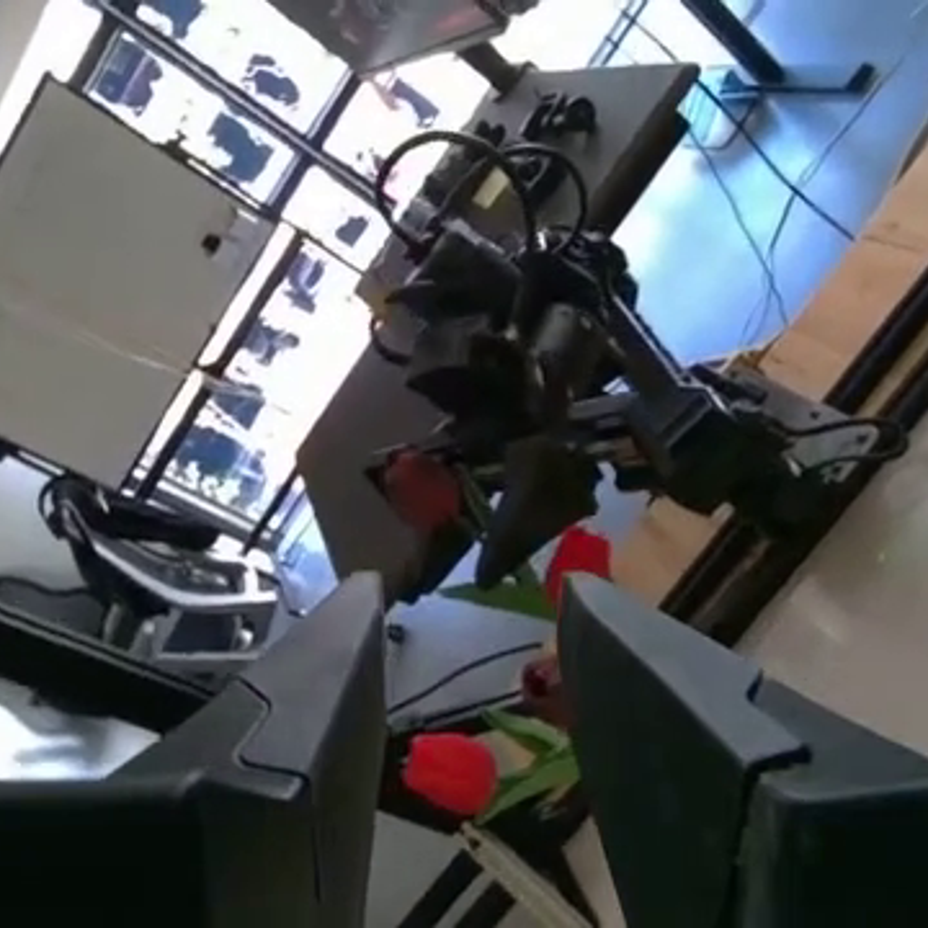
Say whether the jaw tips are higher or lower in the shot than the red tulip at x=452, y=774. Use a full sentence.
In the shot, the jaw tips appear higher than the red tulip at x=452, y=774.

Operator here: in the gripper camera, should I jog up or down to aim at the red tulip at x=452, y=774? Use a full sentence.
To aim directly at the red tulip at x=452, y=774, the end effector must shift, in its own camera frame, down.

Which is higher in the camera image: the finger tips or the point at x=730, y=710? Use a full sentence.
In the camera image, the finger tips appear higher than the point at x=730, y=710.

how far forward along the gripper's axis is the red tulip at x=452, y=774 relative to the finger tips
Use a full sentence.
The forward distance from the fingertips along the tool axis to the red tulip at x=452, y=774 is 247 millimetres.

